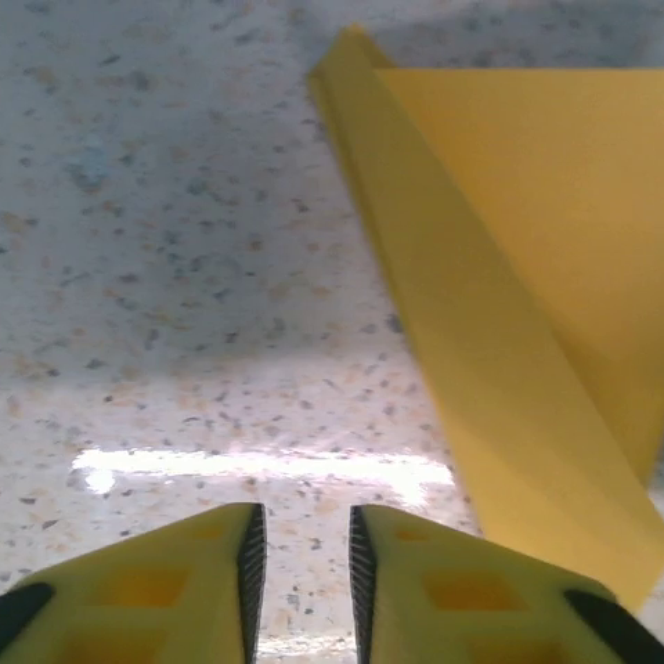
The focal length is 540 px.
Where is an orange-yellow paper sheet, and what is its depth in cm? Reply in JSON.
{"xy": [547, 210], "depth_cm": 12.1}
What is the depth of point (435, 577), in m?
0.068
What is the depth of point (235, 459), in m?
0.129
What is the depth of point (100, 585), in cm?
6.5
